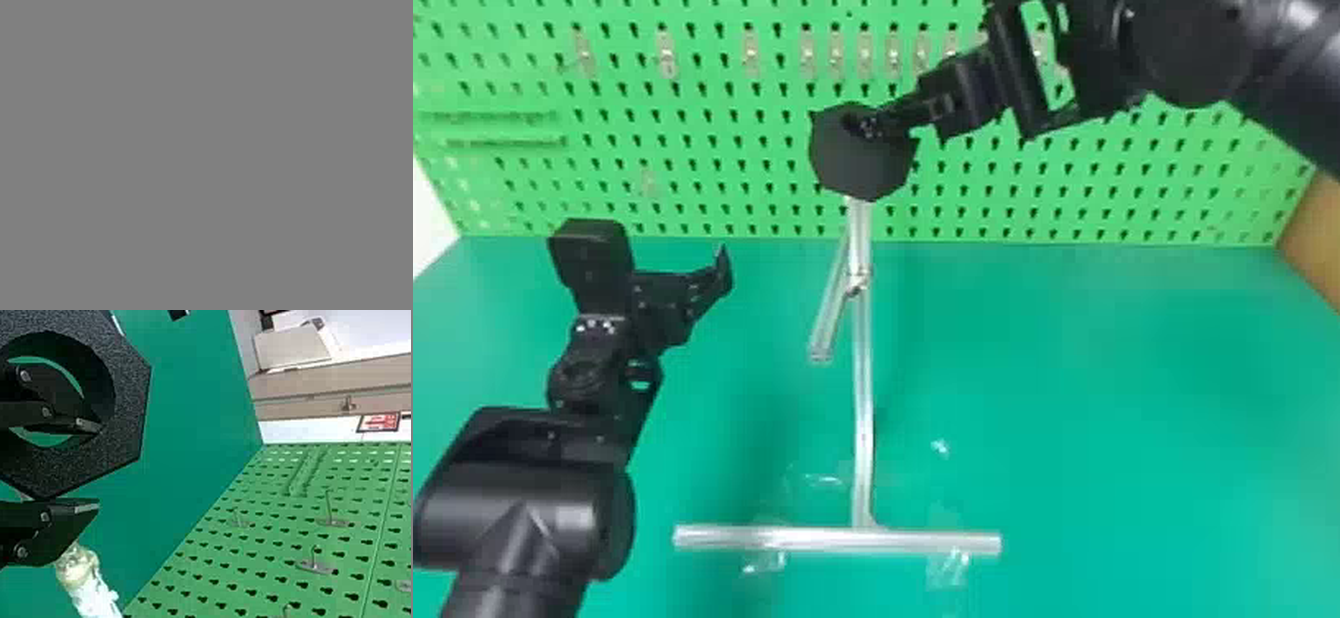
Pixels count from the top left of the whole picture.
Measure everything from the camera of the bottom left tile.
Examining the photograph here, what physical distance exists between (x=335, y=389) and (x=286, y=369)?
30.57 inches

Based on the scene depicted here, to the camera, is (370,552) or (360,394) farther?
(360,394)

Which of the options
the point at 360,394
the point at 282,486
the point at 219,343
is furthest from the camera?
the point at 360,394

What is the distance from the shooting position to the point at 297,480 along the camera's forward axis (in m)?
0.970

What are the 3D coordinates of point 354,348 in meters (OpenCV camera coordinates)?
(1.229, -0.953, 2.528)

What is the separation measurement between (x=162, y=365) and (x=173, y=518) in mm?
421

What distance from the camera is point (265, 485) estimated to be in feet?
3.354

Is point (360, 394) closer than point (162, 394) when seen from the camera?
No

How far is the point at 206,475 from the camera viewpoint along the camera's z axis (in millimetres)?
999

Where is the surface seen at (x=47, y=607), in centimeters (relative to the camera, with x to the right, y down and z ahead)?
(-30.1, 27.4, 62.2)

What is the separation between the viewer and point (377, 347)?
2.342 metres

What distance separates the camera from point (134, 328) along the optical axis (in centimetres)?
79.4

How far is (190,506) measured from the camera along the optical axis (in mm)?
936

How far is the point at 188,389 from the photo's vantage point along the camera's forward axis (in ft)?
3.087

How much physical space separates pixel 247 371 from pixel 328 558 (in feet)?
7.657

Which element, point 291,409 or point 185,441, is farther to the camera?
point 291,409

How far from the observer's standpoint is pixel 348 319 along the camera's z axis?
8.037 feet

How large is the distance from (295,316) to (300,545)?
2.510 meters

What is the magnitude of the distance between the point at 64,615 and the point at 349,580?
578 mm

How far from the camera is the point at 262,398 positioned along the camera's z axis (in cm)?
212.6

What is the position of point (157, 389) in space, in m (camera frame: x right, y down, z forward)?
(-0.125, -0.197, 0.854)

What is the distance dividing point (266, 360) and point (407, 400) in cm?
155.9

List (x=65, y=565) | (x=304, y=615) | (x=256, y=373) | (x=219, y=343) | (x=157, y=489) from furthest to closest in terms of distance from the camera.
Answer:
(x=256, y=373)
(x=219, y=343)
(x=157, y=489)
(x=304, y=615)
(x=65, y=565)
